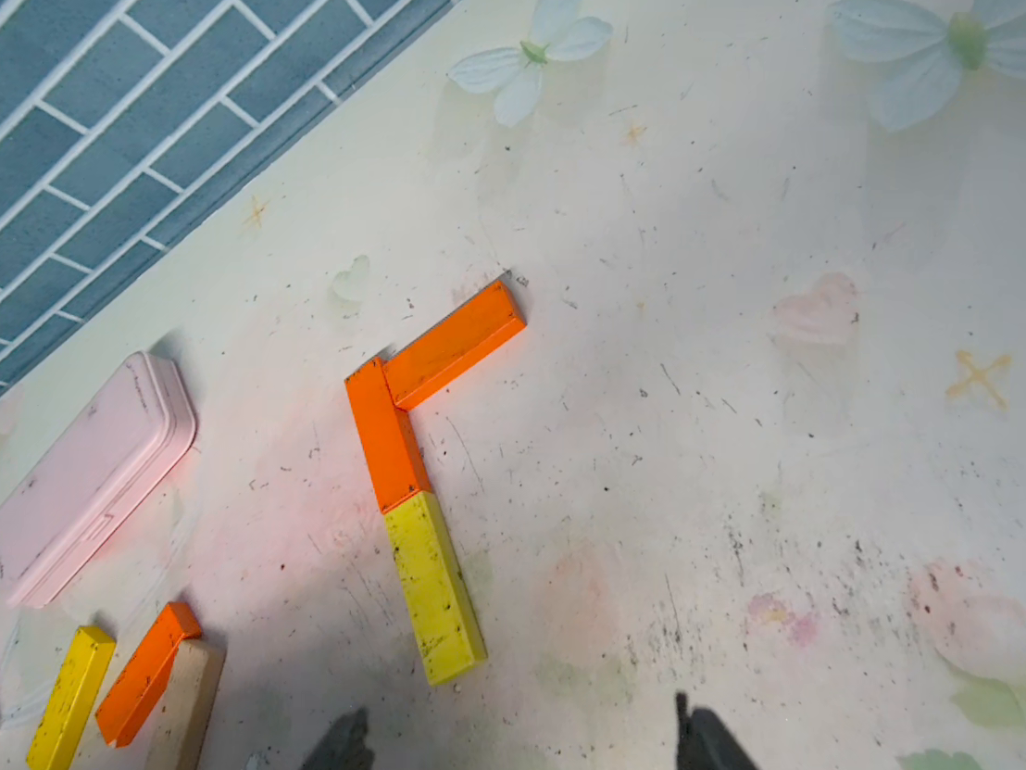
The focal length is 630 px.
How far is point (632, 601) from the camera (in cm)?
29.4
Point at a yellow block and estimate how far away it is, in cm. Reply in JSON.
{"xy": [446, 628], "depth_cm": 31.8}
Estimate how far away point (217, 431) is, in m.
0.467
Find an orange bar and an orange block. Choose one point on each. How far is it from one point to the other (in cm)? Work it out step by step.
Orange bar: pixel (483, 323), depth ≈ 36.1 cm
Orange block: pixel (138, 690), depth ≈ 41.3 cm
Difference across the image ≈ 32.0 cm
Depth difference = 41.3 - 36.1 = 5.2 cm
Straight-line distance = √(difference across the image² + depth difference²) = √(32.0² + 5.2²) = 32.4 cm
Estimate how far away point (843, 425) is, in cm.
27.4
